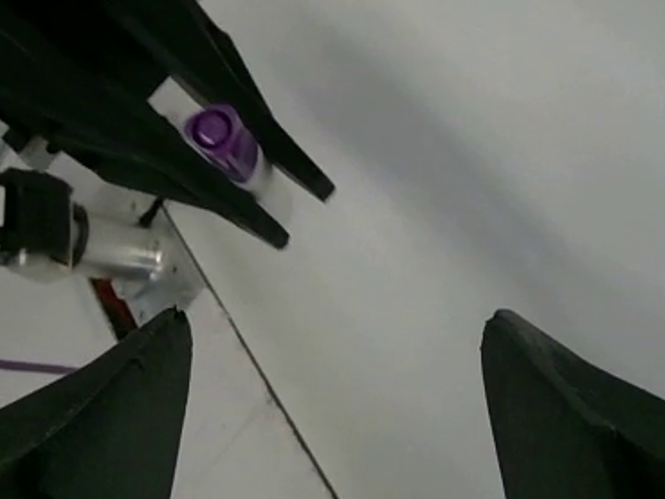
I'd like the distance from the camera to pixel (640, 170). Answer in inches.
About 16.4 inches from the camera.
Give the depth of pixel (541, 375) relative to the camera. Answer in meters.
0.106 meters from the camera.
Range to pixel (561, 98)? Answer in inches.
About 17.9 inches from the camera.
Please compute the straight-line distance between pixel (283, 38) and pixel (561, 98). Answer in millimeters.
Around 274 millimeters, point to point.
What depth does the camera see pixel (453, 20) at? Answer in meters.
That's 0.515 meters.
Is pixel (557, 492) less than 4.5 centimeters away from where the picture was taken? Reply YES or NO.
NO
